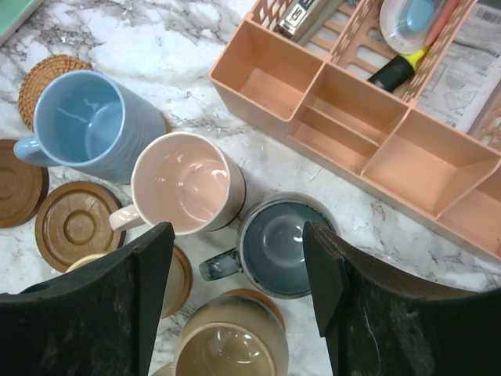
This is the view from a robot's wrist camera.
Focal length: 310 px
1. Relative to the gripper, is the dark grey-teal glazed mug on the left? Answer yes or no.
no
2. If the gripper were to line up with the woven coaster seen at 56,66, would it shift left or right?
left
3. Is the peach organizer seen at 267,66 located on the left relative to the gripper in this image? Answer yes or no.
no
